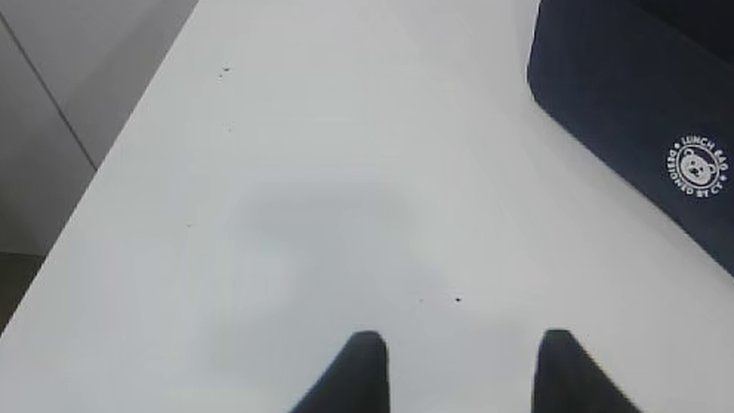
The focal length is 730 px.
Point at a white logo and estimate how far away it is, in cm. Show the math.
Pixel: (699, 168)
Edges: (698, 136), (698, 197)
Apparent size = 197 - 136 = 61 px
Actual size ~ 3.2 cm
Distance from the camera = focal length * actual size / apparent size = 730 * 3.2 / 61 = 38.3 cm
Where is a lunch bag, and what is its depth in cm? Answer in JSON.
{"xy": [728, 42], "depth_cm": 32.5}
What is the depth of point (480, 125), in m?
0.46
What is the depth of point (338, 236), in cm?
40.4
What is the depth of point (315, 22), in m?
0.53
